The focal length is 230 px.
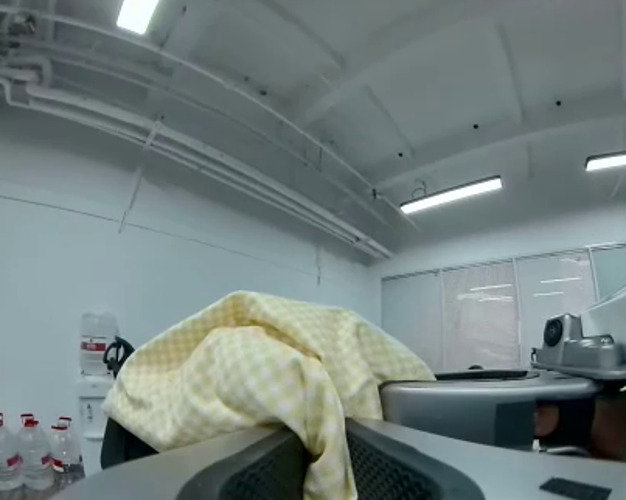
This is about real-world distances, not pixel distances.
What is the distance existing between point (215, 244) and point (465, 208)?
3.559 m

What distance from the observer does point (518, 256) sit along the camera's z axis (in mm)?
2587

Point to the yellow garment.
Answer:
(285, 375)

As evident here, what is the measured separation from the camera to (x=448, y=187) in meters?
3.393

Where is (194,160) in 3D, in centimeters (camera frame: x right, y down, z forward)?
(-101.5, -81.2, 194.3)

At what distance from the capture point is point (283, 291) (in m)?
2.802

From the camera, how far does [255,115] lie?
8.487ft

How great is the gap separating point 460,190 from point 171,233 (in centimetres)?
293.1

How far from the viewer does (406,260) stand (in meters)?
3.804

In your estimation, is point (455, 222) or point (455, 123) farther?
point (455, 222)

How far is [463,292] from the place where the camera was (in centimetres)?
297.9

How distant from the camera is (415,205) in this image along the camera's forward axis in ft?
8.807

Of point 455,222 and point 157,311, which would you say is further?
point 455,222

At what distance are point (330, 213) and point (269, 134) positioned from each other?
122.7 cm

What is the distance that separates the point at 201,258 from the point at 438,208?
356.4 centimetres

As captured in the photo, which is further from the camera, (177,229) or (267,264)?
(267,264)

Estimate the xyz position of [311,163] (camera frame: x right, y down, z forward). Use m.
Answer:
(-0.019, -1.001, 2.725)

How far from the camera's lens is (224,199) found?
2.580 metres
